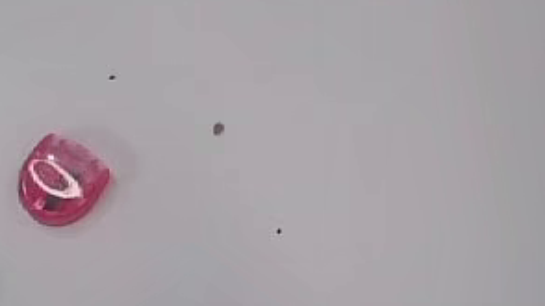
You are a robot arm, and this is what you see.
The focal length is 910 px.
Pushing it away from the image centre, which direction does the red pencil sharpener at (65,180) go: left or right?
left
The red pencil sharpener at (65,180) should sit in the middle of the final image. Adding canvas is not allowed, only trimming: which side, right or left?
right
